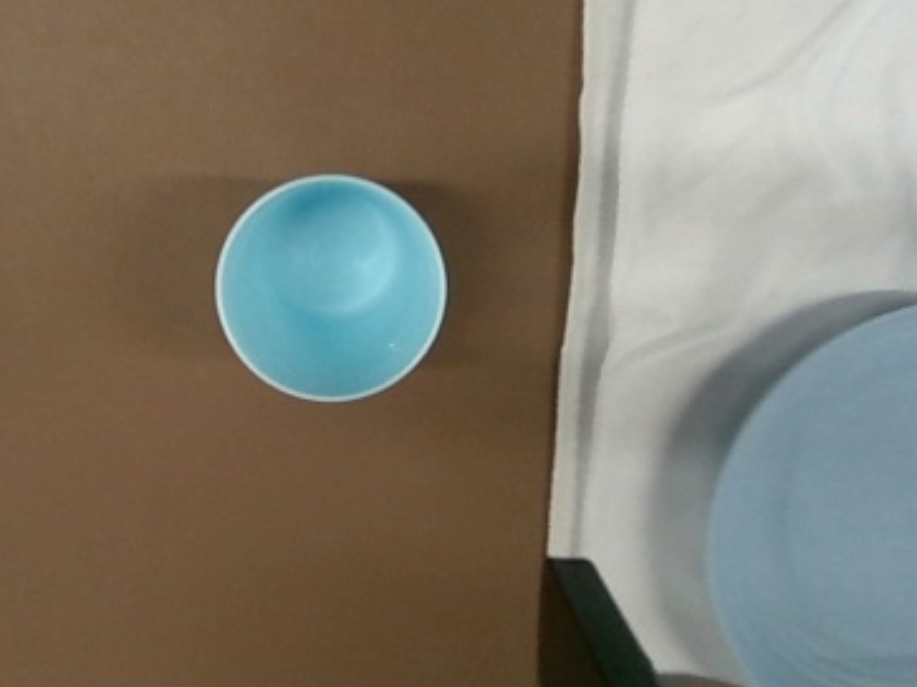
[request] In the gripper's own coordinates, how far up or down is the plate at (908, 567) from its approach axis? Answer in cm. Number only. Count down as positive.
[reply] 9
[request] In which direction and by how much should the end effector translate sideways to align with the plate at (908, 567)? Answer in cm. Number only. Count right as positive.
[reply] 26
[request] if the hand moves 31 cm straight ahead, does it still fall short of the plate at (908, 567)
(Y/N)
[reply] N.
